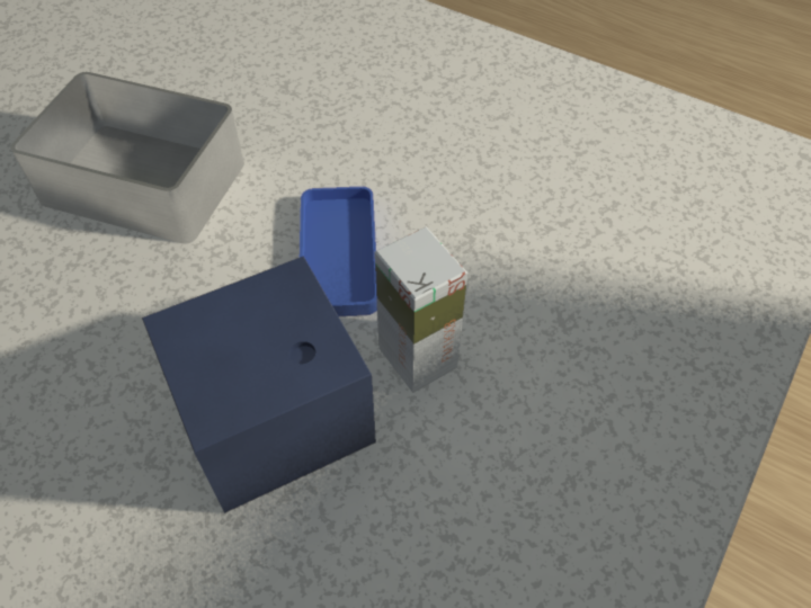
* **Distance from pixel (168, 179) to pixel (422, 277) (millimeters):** 204 mm
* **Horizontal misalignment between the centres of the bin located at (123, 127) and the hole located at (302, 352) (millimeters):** 189 mm
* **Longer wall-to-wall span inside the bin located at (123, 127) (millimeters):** 93 mm
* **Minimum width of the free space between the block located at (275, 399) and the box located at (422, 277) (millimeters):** 23 mm
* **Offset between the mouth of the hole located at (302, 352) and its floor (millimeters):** 3 mm
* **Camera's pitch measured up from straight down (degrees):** 36°
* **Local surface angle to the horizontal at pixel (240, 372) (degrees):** 0°
